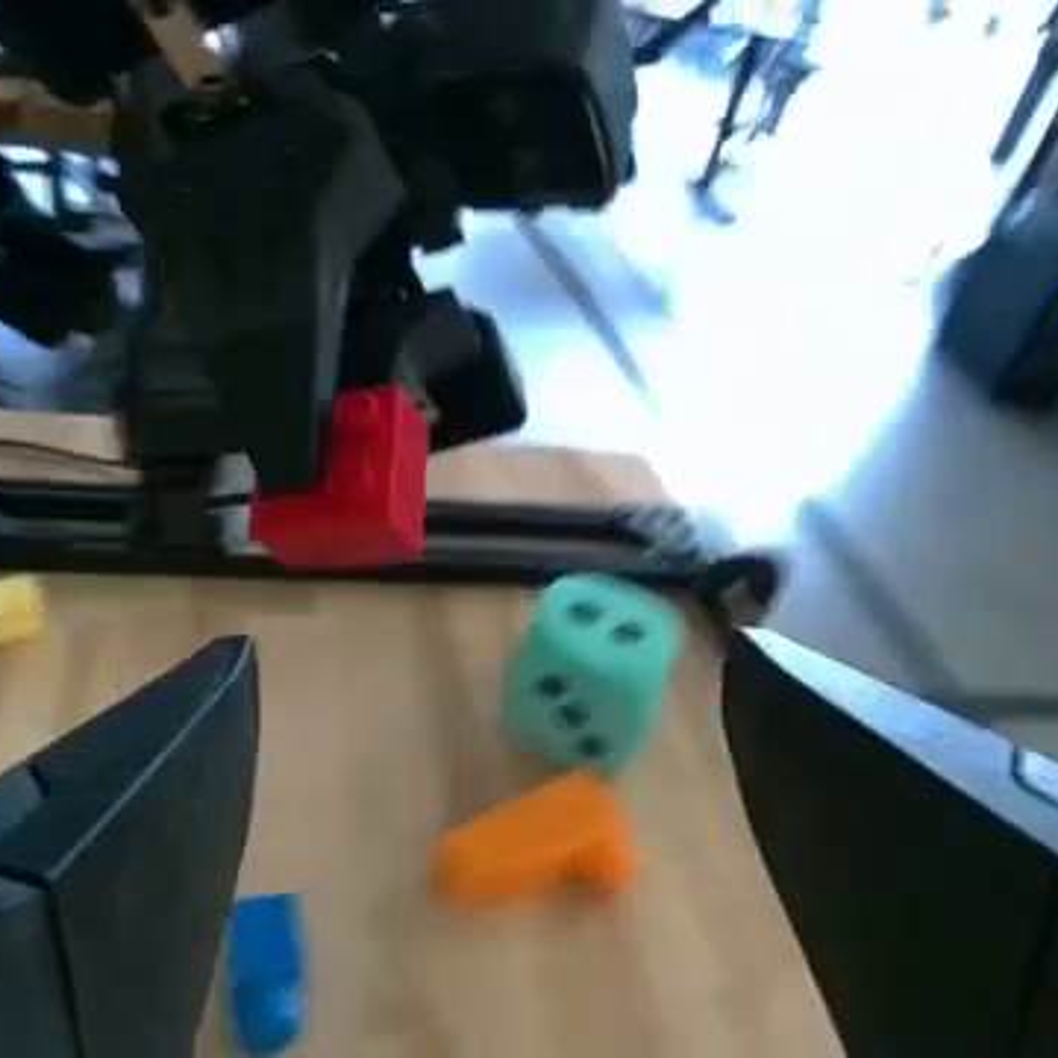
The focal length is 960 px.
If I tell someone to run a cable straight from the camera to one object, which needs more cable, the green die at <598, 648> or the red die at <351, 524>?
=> the green die
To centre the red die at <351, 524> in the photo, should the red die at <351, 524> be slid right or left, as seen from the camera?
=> right
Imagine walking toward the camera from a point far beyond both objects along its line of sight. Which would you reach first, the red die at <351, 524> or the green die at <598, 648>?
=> the green die
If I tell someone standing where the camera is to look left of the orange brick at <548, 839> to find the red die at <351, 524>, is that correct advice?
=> yes
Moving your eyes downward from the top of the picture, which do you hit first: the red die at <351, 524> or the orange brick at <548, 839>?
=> the red die
